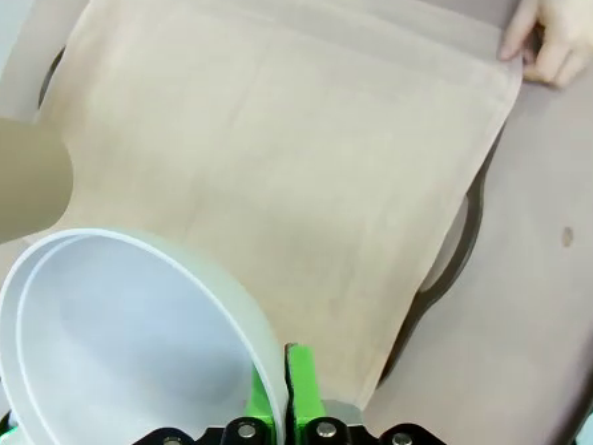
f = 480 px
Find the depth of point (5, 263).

18.6in

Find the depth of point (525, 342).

14.6in

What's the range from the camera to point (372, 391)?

14.6in

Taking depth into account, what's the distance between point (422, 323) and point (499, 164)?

5.8in

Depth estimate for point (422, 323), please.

15.3in

